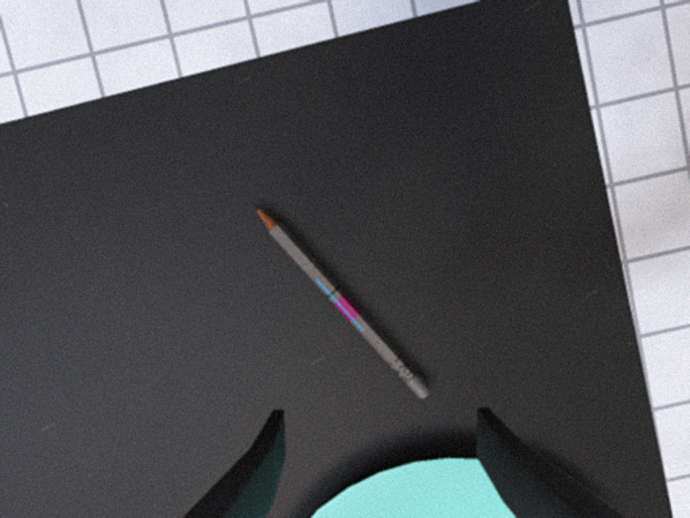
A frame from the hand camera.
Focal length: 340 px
What depth does the camera see the point at x=178, y=77 at?
19.1cm

how far between the pencil at x=345, y=304 and the point at x=69, y=255
16.0cm

Tell me the distance from the viewpoint to the pencil at x=345, y=304.
19.0cm

How much is the distance from the point at x=492, y=341 to the point at x=178, y=77?
23.2cm

how far the point at x=535, y=229 from the point at x=208, y=139
19.2cm

How far does the camera sit from the point at x=69, y=255?
19.6cm

